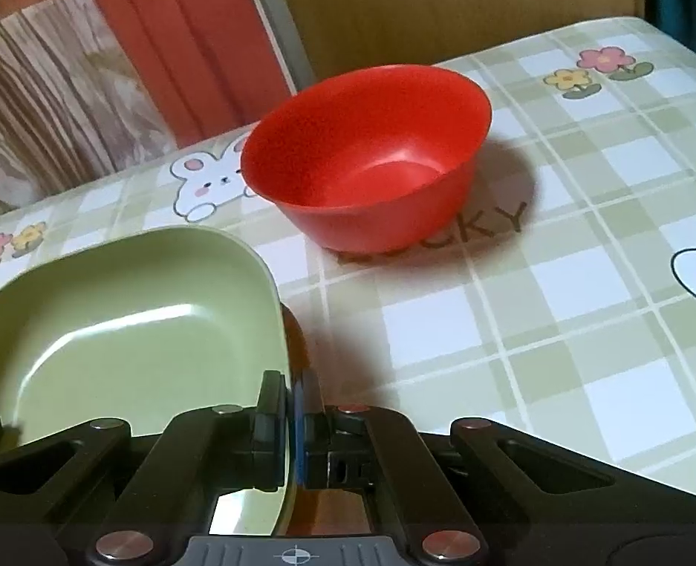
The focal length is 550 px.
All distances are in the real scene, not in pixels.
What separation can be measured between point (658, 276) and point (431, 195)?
0.106 meters

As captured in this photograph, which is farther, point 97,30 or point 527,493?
point 97,30

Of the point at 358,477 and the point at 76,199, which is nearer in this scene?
the point at 358,477

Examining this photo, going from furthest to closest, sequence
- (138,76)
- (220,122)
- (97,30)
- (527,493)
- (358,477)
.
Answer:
(220,122) > (138,76) > (97,30) > (358,477) > (527,493)

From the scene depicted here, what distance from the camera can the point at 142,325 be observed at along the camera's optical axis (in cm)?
19.7

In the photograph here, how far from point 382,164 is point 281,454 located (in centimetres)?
22.4

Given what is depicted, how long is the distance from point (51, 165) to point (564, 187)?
1.380 feet

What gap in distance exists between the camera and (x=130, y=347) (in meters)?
0.192

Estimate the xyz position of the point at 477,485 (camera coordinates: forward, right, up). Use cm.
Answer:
(7.8, 2.0, -3.0)

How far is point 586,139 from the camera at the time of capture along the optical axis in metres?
0.282

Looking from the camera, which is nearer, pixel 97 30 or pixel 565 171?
pixel 565 171

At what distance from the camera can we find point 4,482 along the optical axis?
6.6 cm

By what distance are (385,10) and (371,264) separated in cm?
24.3

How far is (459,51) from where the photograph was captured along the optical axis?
430mm

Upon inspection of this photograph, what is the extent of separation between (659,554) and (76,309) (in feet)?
0.671

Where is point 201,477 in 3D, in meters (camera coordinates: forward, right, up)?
(0.075, -0.021, -0.029)

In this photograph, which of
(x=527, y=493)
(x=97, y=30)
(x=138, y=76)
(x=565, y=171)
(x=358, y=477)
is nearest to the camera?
(x=527, y=493)

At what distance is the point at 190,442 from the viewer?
0.271 ft

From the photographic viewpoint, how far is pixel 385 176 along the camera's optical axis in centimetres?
29.6

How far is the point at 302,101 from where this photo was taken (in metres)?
0.287

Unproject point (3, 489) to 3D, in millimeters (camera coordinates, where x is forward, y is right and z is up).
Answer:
(66, -49, -31)

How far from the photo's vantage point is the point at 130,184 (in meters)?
0.380

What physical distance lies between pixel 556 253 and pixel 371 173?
4.47 inches
